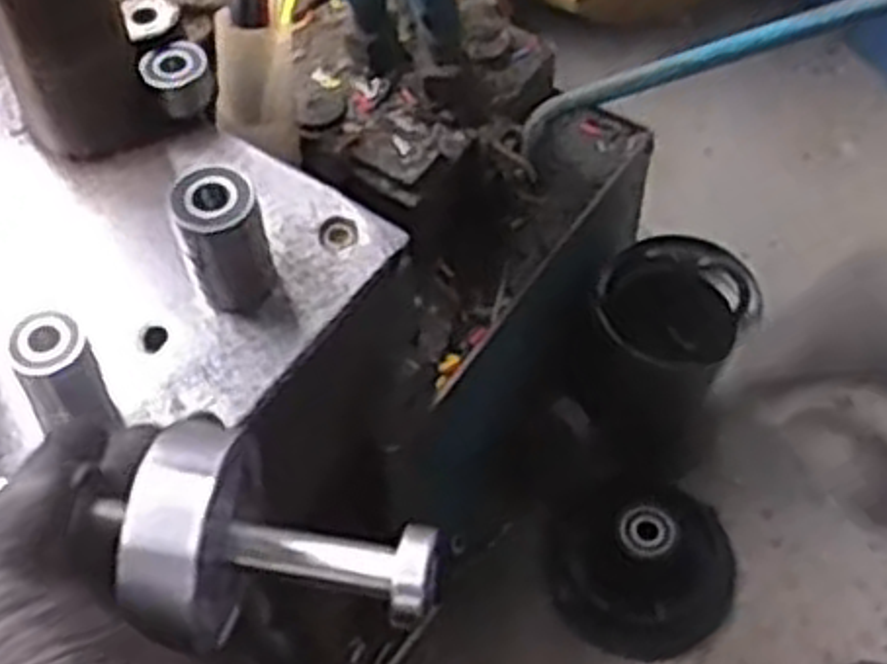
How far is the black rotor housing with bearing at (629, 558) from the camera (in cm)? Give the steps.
Edges: (545, 568), (736, 568)
Real size ≈ 14.4 cm
Apparent size = 736 - 545 = 191 px
Focal length ≈ 1250 px
Depth = focal length × real size / apparent size = 1250 × 14.4 / 191 = 94.2 cm
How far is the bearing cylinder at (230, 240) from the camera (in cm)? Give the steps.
Edges: (198, 167), (255, 313)
Real size ≈ 7.2 cm
Apparent size = √((255 - 198)² + (313 - 167)²) = 157 px
Depth = focal length × real size / apparent size = 1250 × 7.2 / 157 = 57.3 cm
